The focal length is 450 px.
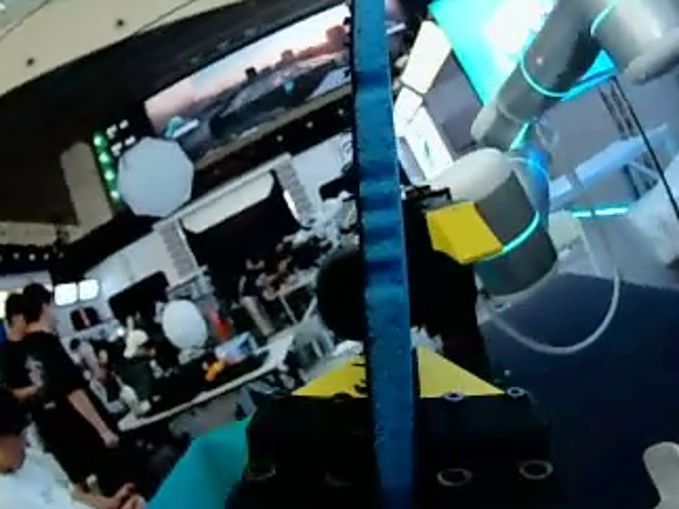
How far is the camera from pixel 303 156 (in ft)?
22.400

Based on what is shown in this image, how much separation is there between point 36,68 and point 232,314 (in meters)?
4.242

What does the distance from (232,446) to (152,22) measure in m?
5.617

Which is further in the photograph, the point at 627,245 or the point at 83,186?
the point at 83,186

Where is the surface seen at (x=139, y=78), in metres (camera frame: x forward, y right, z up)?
(5.905, -3.127, 2.490)

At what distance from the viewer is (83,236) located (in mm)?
6670

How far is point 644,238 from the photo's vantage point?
1915 millimetres

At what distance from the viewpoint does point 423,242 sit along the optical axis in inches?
11.31

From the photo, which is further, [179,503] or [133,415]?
[133,415]

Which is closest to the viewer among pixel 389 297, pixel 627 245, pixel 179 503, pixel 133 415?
pixel 389 297

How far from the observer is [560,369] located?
0.669 metres

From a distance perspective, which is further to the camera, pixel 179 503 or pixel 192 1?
pixel 192 1

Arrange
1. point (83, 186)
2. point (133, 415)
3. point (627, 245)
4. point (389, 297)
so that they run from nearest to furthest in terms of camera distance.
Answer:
point (389, 297) → point (627, 245) → point (133, 415) → point (83, 186)

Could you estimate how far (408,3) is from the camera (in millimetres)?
6044

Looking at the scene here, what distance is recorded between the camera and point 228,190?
679.1 centimetres

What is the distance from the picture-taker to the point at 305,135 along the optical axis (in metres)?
6.780

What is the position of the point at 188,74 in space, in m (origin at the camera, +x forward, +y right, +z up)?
(6.354, -2.482, 2.715)

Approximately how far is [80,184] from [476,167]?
7.681m

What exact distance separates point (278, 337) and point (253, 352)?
26.8 cm

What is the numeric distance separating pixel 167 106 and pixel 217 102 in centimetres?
86.9

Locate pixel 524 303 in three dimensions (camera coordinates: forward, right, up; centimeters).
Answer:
(105.9, 46.2, -13.7)

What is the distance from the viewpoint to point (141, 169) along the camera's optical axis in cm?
475.4

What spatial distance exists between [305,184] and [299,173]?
0.191 m
